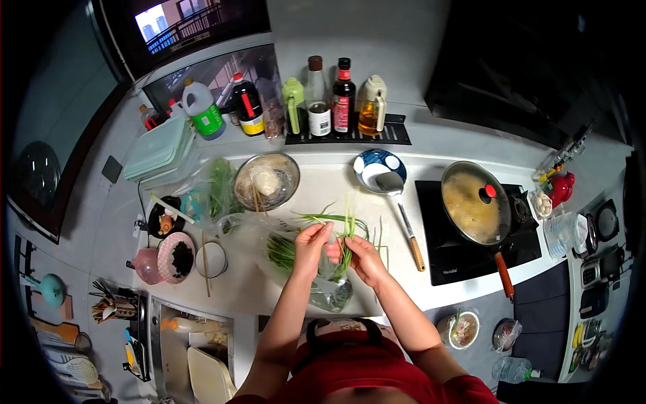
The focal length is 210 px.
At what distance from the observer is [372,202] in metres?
0.79

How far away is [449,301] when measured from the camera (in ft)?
1.83

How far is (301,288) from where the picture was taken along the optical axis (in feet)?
1.21

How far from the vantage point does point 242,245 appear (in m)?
0.65

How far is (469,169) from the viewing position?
664mm

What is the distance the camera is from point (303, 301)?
1.221ft

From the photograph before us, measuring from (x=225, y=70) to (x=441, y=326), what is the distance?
8470mm

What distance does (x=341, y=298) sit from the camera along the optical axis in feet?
1.80

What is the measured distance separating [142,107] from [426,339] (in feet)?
4.22

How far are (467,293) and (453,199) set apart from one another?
1.175 ft

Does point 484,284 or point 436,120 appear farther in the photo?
point 436,120

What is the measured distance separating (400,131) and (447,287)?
0.58 m

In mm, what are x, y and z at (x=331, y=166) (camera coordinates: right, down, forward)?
(34, -153, 846)

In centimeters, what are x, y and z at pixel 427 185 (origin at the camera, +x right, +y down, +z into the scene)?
(44.4, -7.6, 79.8)

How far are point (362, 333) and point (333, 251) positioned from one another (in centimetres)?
23.8

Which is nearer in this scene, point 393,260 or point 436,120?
point 393,260

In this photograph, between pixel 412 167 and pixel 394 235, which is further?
pixel 412 167

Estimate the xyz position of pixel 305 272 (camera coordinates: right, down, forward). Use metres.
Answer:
(-0.033, 0.128, 0.372)

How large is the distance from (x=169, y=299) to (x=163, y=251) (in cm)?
19.5

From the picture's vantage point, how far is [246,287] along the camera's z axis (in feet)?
2.09

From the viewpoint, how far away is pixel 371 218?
751mm
